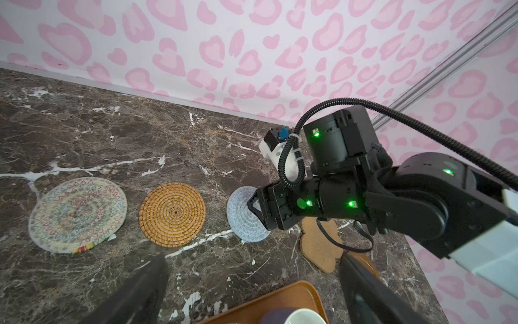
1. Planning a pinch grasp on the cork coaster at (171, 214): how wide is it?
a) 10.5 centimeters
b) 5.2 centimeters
a
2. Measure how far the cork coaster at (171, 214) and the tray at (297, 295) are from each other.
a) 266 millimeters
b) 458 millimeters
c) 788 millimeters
a
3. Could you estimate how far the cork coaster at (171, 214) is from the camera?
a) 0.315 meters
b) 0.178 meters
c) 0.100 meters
a
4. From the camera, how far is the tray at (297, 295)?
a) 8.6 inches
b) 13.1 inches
b
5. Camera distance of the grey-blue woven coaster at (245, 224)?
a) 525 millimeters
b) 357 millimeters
b
